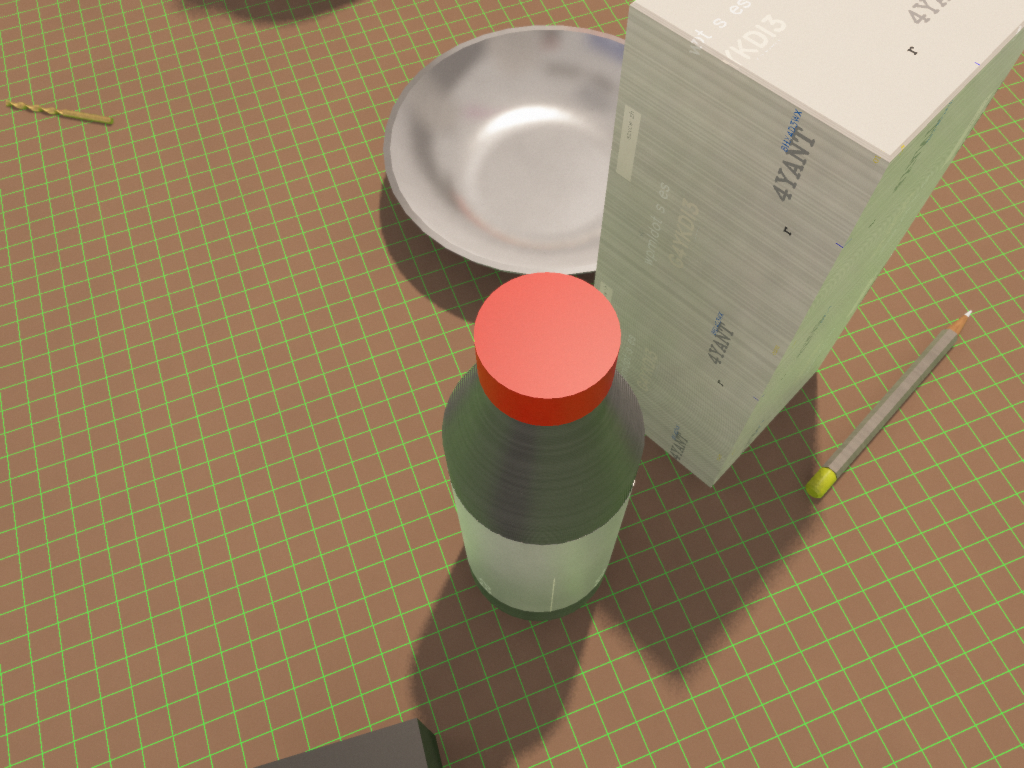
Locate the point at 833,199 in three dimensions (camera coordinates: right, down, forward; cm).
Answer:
(6.8, -3.9, 17.8)

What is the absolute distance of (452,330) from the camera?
1.159ft

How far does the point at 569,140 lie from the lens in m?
0.395

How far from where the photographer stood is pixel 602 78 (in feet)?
1.301

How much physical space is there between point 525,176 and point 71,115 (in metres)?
0.224

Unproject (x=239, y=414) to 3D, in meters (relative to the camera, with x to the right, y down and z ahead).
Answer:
(-0.109, 0.012, 0.337)

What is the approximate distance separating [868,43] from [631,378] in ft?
0.492

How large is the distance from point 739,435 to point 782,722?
3.83 inches

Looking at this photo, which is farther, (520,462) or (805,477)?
(805,477)

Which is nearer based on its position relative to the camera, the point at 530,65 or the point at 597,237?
the point at 597,237

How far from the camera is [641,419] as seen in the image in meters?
0.212

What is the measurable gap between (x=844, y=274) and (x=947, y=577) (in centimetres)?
14.8

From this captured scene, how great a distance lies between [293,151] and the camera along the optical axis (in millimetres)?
400

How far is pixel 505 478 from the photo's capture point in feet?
0.638

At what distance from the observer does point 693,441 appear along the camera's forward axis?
11.92 inches

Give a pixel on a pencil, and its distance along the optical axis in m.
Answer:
(884, 409), 0.326 m

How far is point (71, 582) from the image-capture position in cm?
30.6
